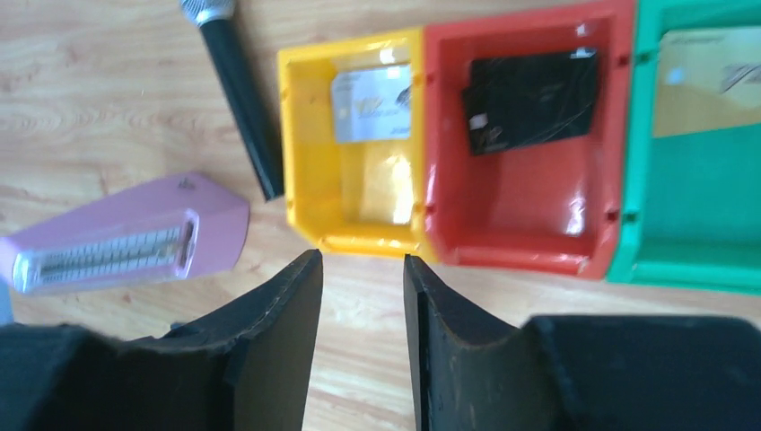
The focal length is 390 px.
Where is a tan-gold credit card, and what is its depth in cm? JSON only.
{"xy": [709, 67], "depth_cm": 23.9}
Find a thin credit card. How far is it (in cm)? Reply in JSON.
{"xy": [371, 94], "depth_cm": 34.3}
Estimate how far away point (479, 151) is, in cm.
30.5
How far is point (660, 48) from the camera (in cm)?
24.7
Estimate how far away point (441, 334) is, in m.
0.072
